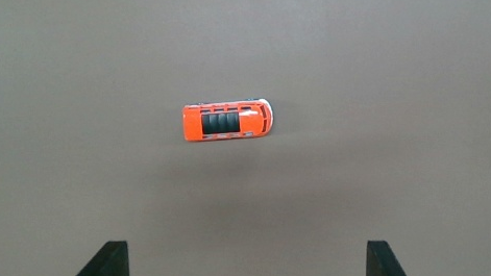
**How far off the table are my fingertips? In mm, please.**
The tips are 419 millimeters up.

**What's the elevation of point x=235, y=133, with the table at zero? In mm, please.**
It's 37 millimeters up.

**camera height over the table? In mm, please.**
The camera is at 577 millimeters.

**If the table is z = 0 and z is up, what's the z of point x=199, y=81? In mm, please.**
It's 0 millimeters up.

